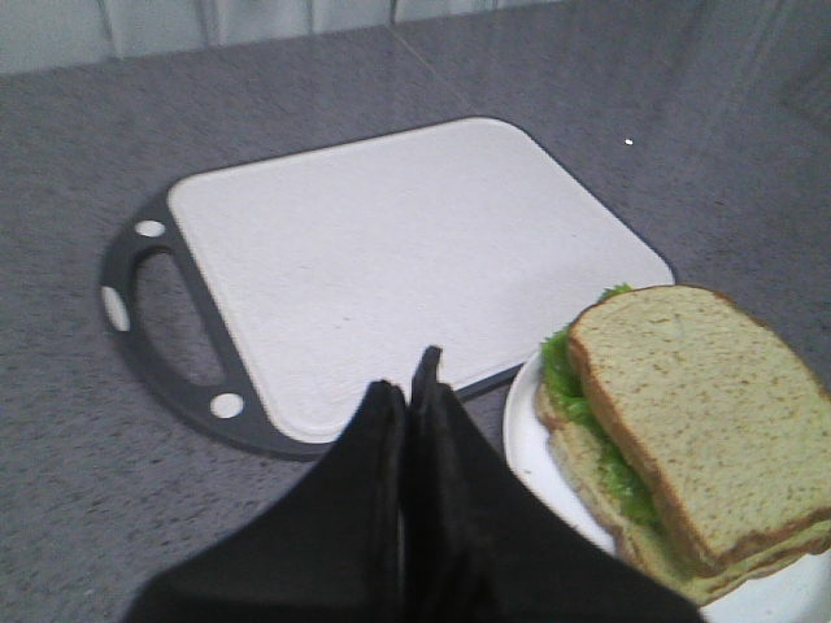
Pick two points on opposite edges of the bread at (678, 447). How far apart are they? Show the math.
Actual size: about 13.2 cm
Opposite edges: (590, 509), (801, 363)
Size in pixels = sqrt((801 - 590)^2 + (509 - 363)^2) = 257 px
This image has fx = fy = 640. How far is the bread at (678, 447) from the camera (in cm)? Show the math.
Distance = focal length * actual size / size in pixels = 640 * 13.2 / 257 = 32.9 cm
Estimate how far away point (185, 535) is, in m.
0.299
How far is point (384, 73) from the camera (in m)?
0.623
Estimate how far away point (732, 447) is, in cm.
29.6
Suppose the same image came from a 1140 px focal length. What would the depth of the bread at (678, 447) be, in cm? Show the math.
Distance = focal length * actual size / size in pixels = 1140 * 13.2 / 257 = 58.6 cm
